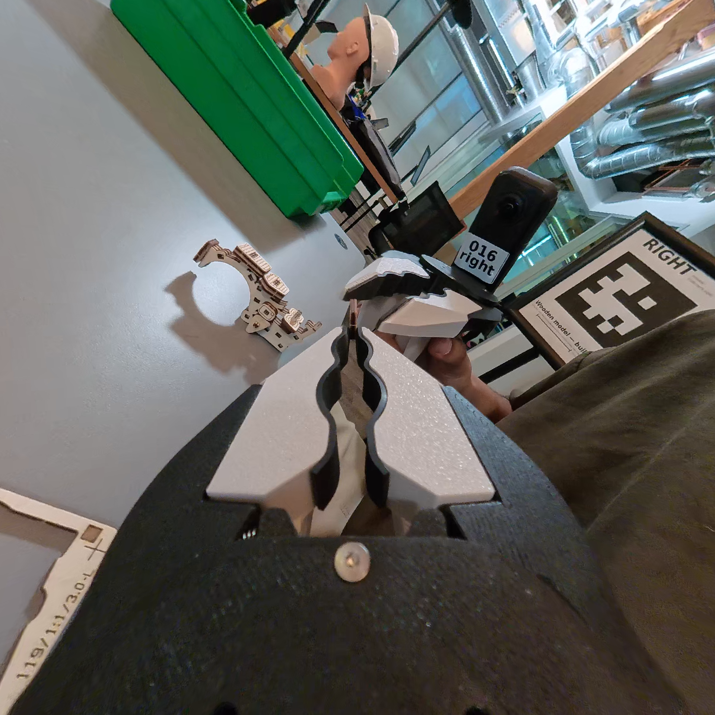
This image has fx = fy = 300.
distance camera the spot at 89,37 25.8 centimeters
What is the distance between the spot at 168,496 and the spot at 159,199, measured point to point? 23.2 centimeters
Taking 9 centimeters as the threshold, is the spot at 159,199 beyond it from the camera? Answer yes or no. yes
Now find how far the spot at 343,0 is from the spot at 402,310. 763.2 centimeters
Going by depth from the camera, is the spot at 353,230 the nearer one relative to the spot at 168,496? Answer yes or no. no
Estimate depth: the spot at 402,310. 14.8 centimeters
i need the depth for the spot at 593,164 312.3 centimeters
